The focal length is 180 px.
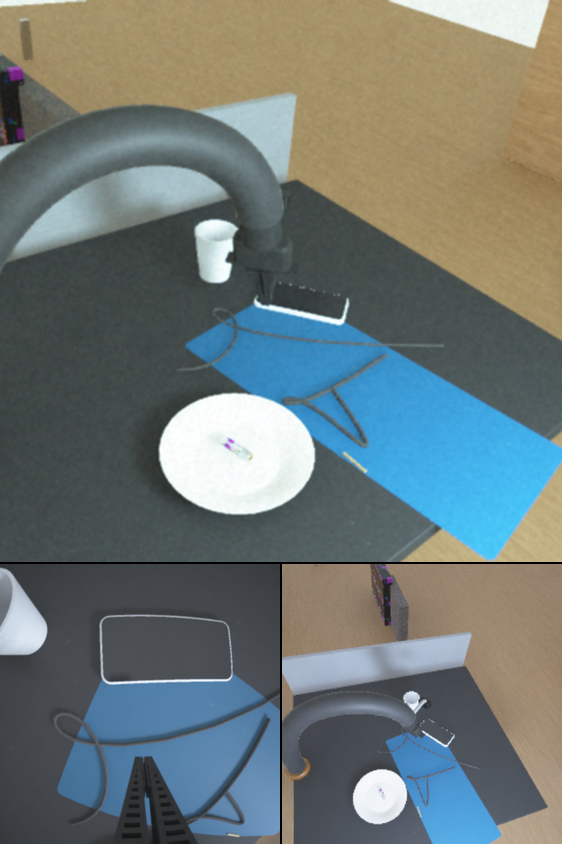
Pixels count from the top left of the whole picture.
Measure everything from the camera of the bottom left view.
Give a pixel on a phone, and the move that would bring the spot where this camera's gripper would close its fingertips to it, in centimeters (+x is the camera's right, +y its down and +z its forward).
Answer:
(164,649), offset (2.4, -10.9, 4.4)

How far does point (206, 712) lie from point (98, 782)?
0.162 meters

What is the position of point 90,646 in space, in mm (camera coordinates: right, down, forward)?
(-55, -64, 186)

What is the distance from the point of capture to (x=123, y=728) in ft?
0.660

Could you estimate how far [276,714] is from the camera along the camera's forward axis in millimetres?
228

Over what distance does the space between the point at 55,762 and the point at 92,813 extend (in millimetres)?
91

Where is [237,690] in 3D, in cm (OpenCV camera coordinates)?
(13.0, -1.7, 21.3)

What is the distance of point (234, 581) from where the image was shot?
0.195 metres

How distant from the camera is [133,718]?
201 millimetres

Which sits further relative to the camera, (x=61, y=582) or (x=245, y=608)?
(x=245, y=608)

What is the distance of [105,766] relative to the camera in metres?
0.200

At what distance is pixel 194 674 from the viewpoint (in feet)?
0.639

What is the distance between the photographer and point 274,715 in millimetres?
227

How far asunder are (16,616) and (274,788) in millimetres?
451

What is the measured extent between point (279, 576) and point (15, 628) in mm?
418

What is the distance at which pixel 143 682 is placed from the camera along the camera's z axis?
0.191 meters
